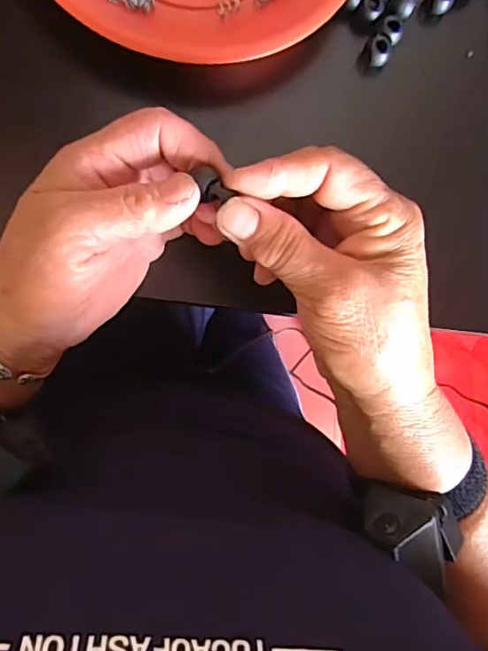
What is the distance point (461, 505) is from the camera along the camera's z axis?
263 millimetres

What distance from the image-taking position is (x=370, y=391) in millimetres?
235

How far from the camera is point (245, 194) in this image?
222 mm

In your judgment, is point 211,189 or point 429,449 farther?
point 429,449

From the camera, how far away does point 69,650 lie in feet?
0.535

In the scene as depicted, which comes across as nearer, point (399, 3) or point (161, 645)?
point (161, 645)

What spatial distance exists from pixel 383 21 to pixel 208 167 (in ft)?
0.539

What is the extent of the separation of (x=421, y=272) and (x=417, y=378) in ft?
0.156

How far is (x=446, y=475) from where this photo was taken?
25.7 cm

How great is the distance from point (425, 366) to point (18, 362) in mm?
184

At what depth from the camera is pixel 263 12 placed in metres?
0.304

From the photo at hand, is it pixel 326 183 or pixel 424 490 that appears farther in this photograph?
pixel 424 490

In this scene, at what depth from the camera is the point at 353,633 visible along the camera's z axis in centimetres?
21.5

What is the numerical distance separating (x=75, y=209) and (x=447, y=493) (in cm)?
21.2

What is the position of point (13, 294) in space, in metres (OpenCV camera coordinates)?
(-0.095, -0.013, 0.221)

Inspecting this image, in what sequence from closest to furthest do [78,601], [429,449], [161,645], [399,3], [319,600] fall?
1. [161,645]
2. [78,601]
3. [319,600]
4. [429,449]
5. [399,3]

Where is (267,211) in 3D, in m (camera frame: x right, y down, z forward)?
(0.010, -0.048, 0.223)

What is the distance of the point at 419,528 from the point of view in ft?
0.770

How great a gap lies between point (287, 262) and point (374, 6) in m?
0.190

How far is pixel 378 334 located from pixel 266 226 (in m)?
0.064

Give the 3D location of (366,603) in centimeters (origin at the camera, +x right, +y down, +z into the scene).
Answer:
(5.0, 11.5, 22.2)

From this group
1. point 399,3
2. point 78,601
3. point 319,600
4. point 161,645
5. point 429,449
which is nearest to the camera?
point 161,645

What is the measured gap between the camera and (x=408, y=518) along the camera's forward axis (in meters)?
0.238
